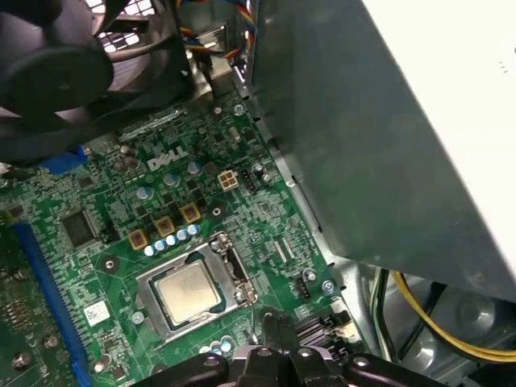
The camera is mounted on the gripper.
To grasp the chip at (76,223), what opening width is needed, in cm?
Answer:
1.6 cm, roughly.
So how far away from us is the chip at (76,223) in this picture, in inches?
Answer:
Roughly 7.9 in from the viewpoint.
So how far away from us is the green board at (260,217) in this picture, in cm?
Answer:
That's 21.1 cm.
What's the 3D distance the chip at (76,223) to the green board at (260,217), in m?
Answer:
They're about 0.117 m apart.
